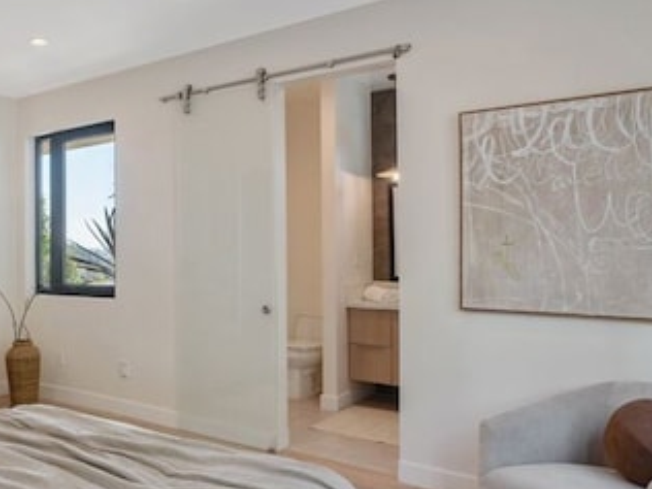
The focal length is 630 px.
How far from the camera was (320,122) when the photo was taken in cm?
523

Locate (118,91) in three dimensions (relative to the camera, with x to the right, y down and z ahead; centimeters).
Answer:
(-157, -116, 460)

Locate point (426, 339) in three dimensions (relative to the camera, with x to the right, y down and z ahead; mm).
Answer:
(493, 492, 3462)

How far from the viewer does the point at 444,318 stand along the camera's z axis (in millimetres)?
3422

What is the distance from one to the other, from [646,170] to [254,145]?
2100 mm

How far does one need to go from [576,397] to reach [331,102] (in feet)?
9.65

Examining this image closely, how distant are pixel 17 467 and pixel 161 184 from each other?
2828mm

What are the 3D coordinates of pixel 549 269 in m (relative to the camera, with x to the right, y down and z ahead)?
(0.99, 0.11, 3.15)

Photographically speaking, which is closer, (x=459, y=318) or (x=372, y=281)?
(x=459, y=318)

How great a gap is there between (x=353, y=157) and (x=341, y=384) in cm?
185

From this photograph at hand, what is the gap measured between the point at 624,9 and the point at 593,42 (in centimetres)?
17

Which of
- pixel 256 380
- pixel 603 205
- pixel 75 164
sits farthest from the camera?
pixel 75 164

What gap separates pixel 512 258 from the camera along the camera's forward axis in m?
3.23

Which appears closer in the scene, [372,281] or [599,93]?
[599,93]

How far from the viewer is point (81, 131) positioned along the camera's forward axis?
16.1ft

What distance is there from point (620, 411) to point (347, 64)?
2204 mm

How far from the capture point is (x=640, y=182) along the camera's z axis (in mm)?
2973

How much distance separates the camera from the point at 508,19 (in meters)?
3.28

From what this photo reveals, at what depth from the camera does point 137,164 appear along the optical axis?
178 inches

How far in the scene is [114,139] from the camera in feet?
15.3

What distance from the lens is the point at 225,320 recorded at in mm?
4142

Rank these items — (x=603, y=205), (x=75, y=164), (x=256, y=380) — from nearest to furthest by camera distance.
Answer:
(x=603, y=205) → (x=256, y=380) → (x=75, y=164)

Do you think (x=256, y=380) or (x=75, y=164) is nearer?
(x=256, y=380)
